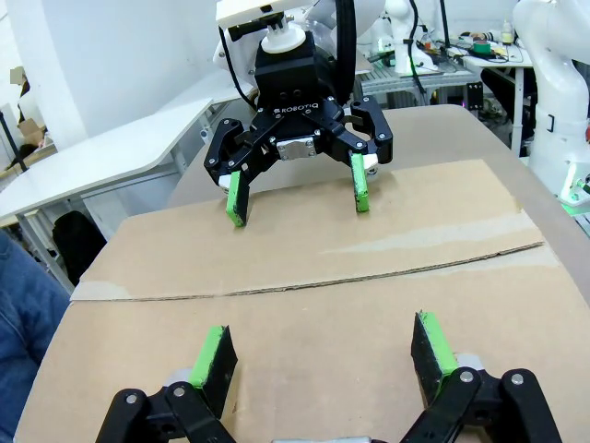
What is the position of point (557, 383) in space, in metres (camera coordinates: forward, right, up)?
(0.099, 0.112, -0.067)

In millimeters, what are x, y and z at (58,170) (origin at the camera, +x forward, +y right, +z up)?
(1002, -867, 206)

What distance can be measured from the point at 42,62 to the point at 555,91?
179.8cm

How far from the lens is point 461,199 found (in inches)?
8.76

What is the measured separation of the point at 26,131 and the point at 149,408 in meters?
2.633

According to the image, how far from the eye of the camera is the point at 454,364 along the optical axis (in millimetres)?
93

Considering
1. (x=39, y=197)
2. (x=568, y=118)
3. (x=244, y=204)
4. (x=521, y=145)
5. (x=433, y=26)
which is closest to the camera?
(x=244, y=204)

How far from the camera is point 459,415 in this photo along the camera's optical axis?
0.070 metres

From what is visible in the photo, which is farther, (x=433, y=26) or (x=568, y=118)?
(x=433, y=26)

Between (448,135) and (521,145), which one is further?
(521,145)

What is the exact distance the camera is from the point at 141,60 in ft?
5.399

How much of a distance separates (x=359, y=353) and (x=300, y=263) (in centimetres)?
7.2

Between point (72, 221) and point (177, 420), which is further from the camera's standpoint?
point (72, 221)

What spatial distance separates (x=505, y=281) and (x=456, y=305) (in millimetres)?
36

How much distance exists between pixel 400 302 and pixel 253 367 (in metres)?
0.079

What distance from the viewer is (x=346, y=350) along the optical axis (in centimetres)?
14.5

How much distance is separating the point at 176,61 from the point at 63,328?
2.255 meters

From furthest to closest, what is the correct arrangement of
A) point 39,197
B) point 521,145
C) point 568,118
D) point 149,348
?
point 521,145, point 39,197, point 568,118, point 149,348

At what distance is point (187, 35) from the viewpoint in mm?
2085

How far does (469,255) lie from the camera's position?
17.9 centimetres

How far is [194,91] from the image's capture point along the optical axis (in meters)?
1.749

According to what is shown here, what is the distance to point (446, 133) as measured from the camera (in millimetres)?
543

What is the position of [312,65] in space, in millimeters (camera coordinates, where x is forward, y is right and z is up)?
(231, 14, 121)
